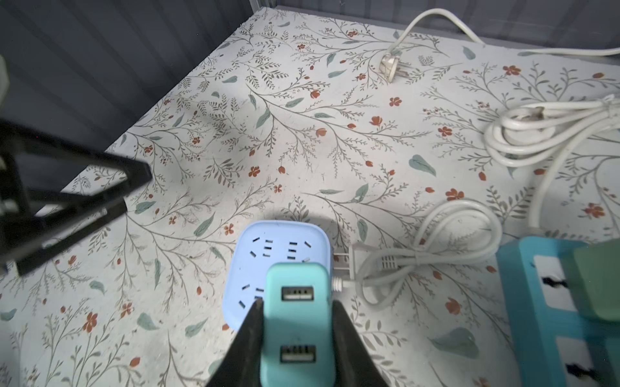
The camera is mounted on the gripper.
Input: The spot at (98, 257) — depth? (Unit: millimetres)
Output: It's 291 millimetres away.
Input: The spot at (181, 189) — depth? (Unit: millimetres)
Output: It's 313 millimetres away.
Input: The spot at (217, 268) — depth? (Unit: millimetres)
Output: It's 248 millimetres away.
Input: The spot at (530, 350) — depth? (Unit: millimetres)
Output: It's 152 millimetres away.
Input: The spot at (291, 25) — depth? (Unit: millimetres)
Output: It's 444 millimetres away.
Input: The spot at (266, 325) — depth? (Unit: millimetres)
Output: It's 78 millimetres away.
